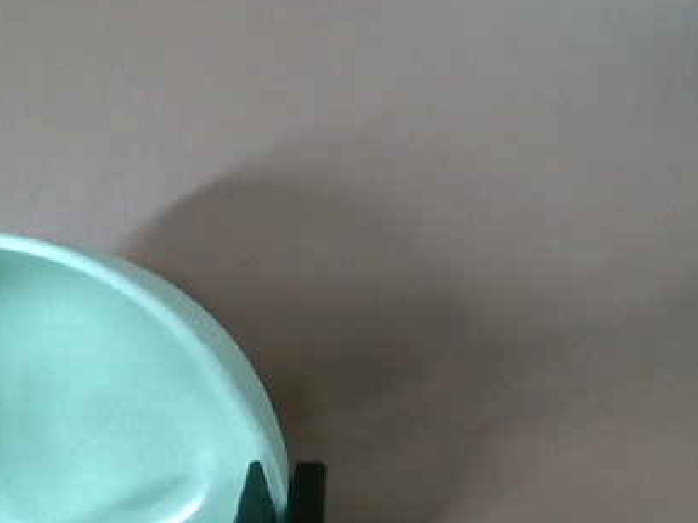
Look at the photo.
What's the camera's distance to the spot at column 639, row 264?

About 0.195 m

At what distance from the camera does the spot at column 540, row 14 appear?

About 0.187 m

Determine whether the spot at column 85, row 472 is located at a distance greater than 0.3 m from the camera.

No

Tell me how far into the scene the spot at column 457, row 471 sits, measured from the camera.

About 0.212 m

